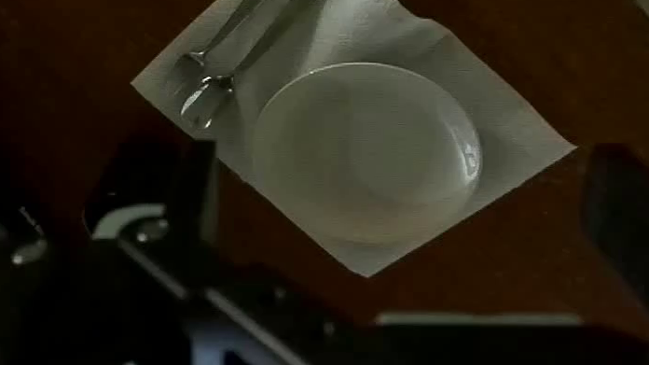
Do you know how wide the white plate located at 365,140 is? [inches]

About 8.5 in.

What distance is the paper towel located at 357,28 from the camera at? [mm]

The depth is 589 mm.

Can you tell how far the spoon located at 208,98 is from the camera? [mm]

I'd estimate 666 mm.

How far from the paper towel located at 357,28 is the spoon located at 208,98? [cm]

Somewhere around 16.7 cm.

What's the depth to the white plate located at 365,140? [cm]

Its depth is about 66.6 cm.

